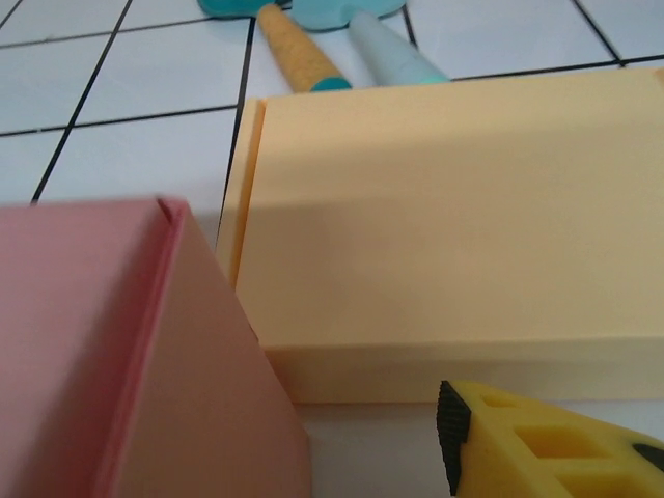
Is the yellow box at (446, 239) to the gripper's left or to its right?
right
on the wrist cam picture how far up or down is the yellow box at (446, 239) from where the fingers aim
up 26 mm
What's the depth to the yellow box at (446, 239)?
111 mm
